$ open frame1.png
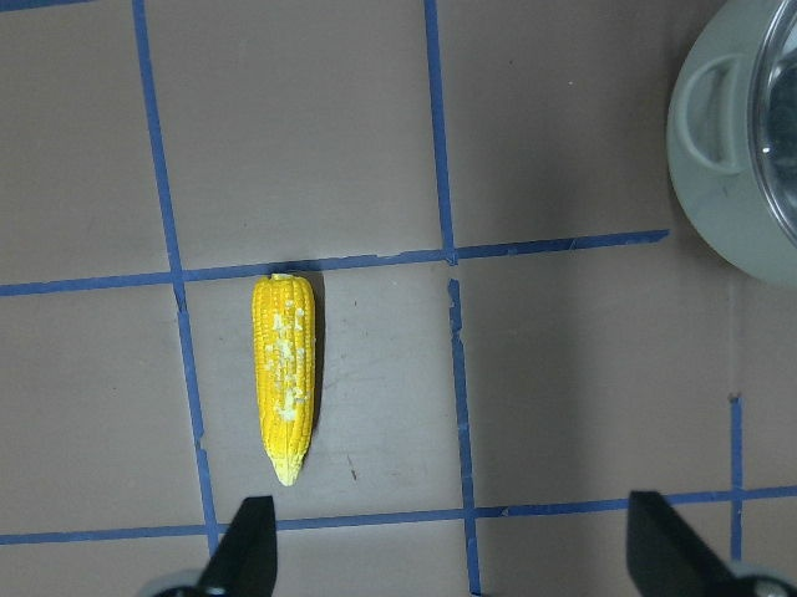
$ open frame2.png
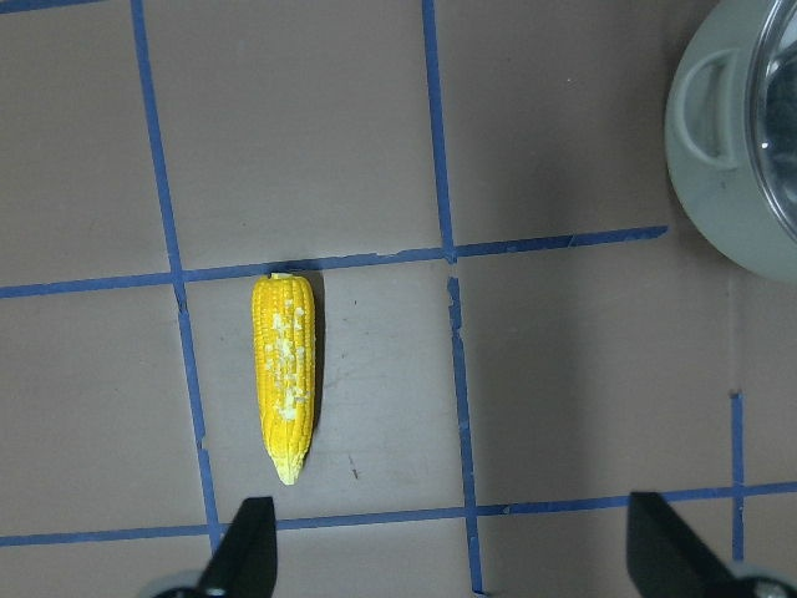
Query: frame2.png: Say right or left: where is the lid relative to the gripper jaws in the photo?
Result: right
